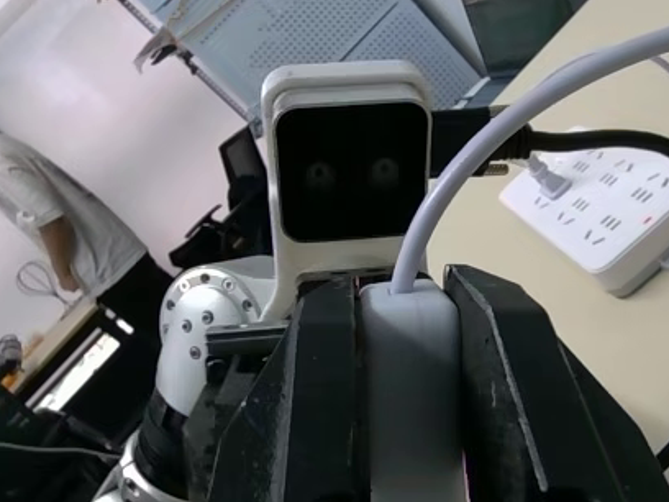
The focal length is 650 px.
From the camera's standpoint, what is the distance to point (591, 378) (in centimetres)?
7.1

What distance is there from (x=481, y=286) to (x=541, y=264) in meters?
0.387

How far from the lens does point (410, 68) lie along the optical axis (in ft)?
0.549

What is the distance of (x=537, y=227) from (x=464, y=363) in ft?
1.296

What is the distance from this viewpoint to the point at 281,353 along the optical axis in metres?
0.079

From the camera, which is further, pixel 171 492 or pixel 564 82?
pixel 171 492

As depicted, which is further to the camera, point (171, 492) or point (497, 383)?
point (171, 492)

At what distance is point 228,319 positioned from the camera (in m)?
0.275

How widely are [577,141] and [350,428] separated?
6.63 inches

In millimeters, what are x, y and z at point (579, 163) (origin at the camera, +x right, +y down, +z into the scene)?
(179, -64, 469)

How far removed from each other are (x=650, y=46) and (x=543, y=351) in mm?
39

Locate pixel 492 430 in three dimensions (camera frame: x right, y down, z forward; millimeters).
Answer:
(18, 20, 73)

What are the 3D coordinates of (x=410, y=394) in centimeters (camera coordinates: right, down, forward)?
(1.0, 1.9, 8.7)

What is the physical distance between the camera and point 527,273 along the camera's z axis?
0.458 metres

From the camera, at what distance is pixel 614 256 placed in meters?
0.373

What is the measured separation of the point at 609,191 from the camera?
0.420 metres

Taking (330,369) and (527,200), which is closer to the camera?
(330,369)

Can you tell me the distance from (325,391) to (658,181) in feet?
1.244

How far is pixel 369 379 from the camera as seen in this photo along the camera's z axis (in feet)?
0.283

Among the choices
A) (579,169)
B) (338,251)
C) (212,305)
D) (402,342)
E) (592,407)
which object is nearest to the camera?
(592,407)

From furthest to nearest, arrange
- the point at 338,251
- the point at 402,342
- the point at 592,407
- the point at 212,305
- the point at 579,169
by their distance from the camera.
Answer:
the point at 579,169
the point at 212,305
the point at 338,251
the point at 402,342
the point at 592,407

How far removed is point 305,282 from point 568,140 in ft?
0.306

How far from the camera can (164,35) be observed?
62.08 inches
